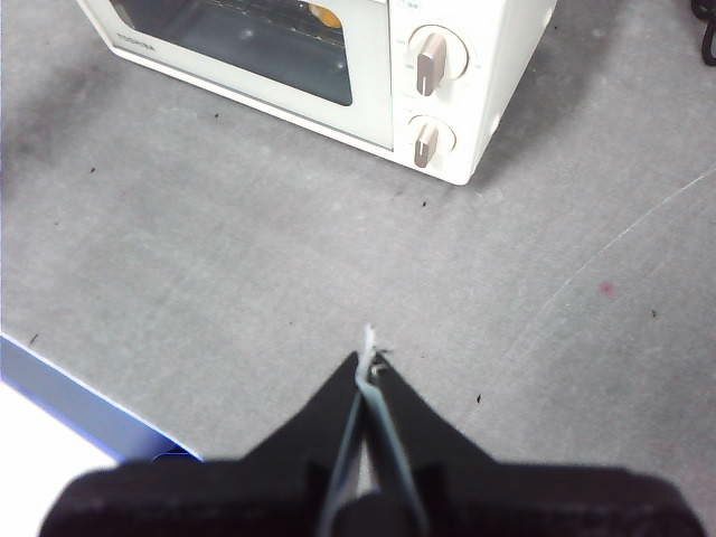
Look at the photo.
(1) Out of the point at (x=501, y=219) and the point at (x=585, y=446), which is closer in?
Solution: The nearer to the camera, of the point at (x=501, y=219) and the point at (x=585, y=446), is the point at (x=585, y=446).
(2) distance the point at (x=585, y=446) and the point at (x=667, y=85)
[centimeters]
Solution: The straight-line distance between the point at (x=585, y=446) and the point at (x=667, y=85) is 33.4 cm.
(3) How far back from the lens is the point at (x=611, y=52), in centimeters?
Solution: The camera sees the point at (x=611, y=52) at a depth of 48.0 cm.
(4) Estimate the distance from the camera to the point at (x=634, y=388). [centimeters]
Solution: The camera is separated from the point at (x=634, y=388) by 36.1 cm.
